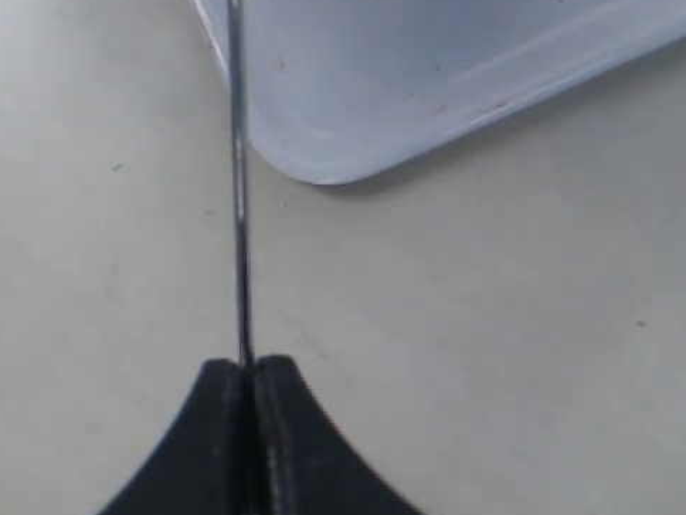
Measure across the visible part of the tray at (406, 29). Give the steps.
True span ≈ 12.1 cm
Edges: (248, 48), (652, 48)
Apparent span = 652 − 248 = 404 px
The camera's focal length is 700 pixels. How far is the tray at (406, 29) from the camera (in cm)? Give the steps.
Depth = focal length × true span ÷ apparent span = 700 × 12.1 ÷ 404 = 21.0 cm
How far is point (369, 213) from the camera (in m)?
0.23
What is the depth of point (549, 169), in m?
0.21
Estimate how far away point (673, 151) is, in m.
0.20
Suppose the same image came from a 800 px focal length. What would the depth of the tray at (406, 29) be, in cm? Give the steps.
Depth = focal length × true span ÷ apparent span = 800 × 12.1 ÷ 404 = 24.0 cm
